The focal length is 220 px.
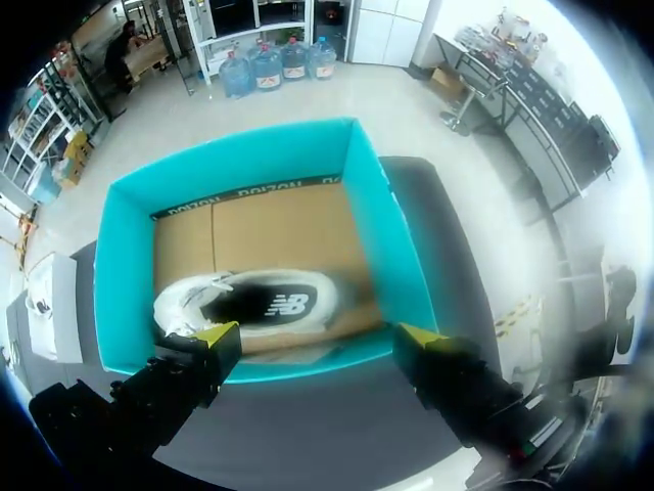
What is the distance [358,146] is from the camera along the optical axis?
273mm

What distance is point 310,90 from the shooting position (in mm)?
1639

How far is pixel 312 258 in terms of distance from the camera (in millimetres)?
347

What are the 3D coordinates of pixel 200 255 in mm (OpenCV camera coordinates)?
(-211, 13, 341)

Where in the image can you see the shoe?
(271, 301)

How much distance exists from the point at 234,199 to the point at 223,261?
117 mm

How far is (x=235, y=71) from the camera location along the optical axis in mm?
1320

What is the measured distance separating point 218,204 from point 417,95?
2454mm

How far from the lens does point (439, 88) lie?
1.739 m

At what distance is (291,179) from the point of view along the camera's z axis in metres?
0.360

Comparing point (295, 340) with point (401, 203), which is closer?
point (295, 340)

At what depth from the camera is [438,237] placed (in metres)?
0.375

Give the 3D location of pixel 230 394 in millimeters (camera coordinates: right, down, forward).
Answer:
(-149, 243, 276)

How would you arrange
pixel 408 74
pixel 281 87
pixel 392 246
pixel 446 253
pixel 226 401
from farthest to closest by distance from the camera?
pixel 408 74
pixel 281 87
pixel 446 253
pixel 226 401
pixel 392 246

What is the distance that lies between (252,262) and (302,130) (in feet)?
0.716

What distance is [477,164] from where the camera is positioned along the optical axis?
148.7cm

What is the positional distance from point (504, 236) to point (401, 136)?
118.4 centimetres
